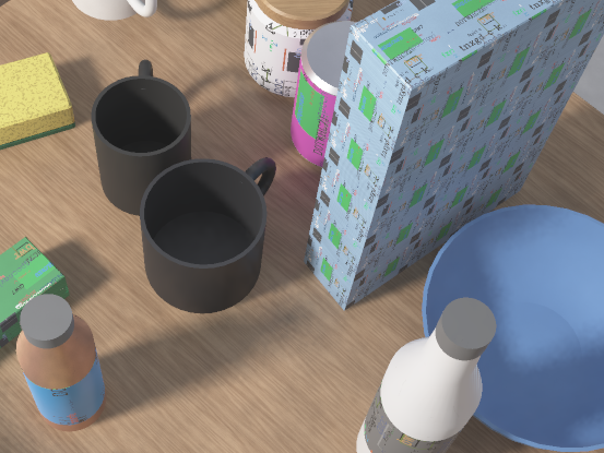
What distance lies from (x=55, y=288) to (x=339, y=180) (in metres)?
0.231

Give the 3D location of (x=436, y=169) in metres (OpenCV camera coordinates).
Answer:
(0.089, -0.038, 0.678)

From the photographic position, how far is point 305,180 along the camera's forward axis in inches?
33.67

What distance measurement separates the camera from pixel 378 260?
0.754 metres

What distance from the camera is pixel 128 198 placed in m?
0.804

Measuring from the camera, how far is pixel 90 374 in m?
0.674

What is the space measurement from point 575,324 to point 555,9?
30.5 centimetres

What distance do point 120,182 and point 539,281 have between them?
0.337 metres

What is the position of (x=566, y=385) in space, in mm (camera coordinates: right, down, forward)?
(203, 122, 783)

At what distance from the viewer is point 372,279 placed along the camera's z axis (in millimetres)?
786

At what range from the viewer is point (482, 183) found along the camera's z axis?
776 mm

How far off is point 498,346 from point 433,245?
0.313ft

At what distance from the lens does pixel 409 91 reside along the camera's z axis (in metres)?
0.550

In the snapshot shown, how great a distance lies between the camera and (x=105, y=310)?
30.91 inches
